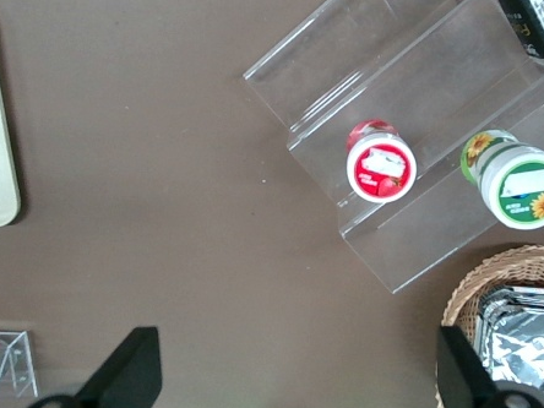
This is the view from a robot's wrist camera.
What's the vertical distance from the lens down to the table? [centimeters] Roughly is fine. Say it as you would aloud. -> Fifty-three centimetres
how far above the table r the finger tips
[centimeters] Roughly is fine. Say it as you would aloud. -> Thirty-nine centimetres
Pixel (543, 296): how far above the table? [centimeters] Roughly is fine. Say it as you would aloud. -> Seven centimetres
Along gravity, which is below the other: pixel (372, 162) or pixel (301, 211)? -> Pixel (301, 211)
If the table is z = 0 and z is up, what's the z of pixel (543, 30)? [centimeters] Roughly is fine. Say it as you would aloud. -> Fourteen centimetres
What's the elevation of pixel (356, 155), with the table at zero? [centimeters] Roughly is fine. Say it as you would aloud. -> Seventeen centimetres
